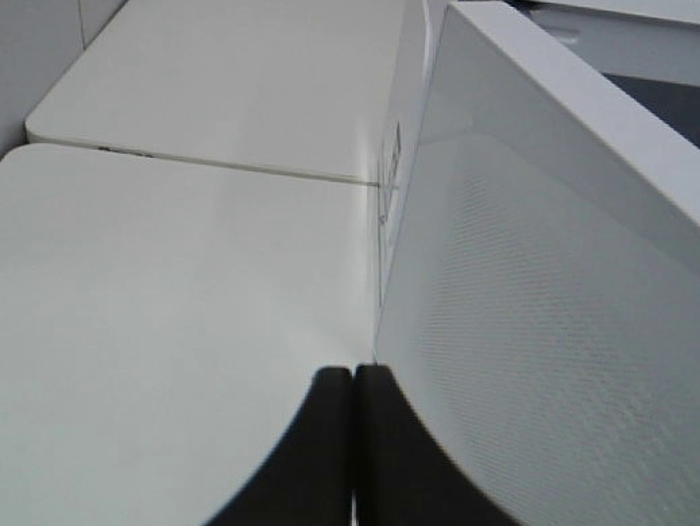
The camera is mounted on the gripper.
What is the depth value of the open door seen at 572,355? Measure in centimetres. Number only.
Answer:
22.4
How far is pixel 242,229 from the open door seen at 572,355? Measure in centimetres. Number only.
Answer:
35.2
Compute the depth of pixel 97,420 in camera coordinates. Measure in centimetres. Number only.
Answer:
38.9
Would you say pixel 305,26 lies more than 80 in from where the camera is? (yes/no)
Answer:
No
